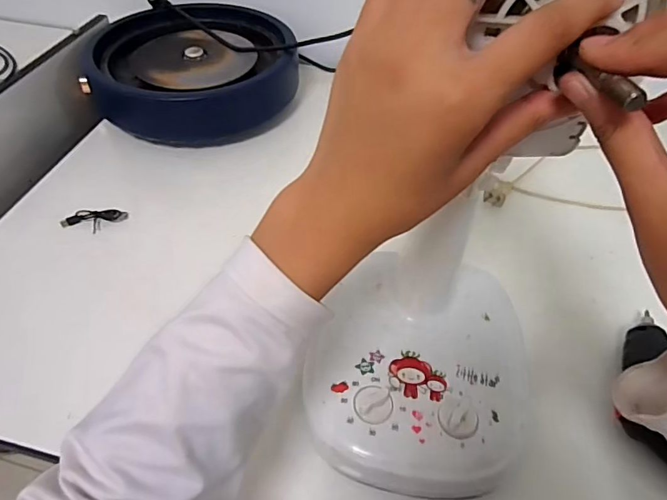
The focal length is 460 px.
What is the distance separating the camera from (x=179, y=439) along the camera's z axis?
0.675 ft

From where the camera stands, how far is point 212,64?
0.66 meters

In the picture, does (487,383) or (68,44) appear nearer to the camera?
(487,383)

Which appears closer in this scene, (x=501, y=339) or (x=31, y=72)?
(x=501, y=339)

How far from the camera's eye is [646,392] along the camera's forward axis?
248 millimetres

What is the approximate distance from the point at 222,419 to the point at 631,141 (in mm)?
203

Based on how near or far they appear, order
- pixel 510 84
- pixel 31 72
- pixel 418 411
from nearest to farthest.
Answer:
1. pixel 510 84
2. pixel 418 411
3. pixel 31 72

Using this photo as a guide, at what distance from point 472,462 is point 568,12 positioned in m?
0.30

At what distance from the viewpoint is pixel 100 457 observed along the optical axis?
0.680 ft

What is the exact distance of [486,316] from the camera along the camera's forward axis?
422mm

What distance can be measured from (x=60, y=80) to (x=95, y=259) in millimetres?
318

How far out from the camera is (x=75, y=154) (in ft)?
2.07

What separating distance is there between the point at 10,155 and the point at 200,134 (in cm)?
25.1

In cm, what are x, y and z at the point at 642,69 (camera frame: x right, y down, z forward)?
(9.9, -5.8, 14.8)

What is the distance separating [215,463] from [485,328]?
0.890ft

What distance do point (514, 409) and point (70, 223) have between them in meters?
0.51

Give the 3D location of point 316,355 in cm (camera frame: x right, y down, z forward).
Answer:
(-1.4, 9.1, 39.3)

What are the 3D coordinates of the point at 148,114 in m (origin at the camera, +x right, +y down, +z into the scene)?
(-0.246, -0.180, 0.612)

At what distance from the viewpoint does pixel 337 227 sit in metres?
0.20

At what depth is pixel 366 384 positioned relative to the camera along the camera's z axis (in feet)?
1.22

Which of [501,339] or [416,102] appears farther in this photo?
[501,339]

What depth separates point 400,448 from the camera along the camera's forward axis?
0.34m

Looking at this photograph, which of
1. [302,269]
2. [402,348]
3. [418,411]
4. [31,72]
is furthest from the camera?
[31,72]
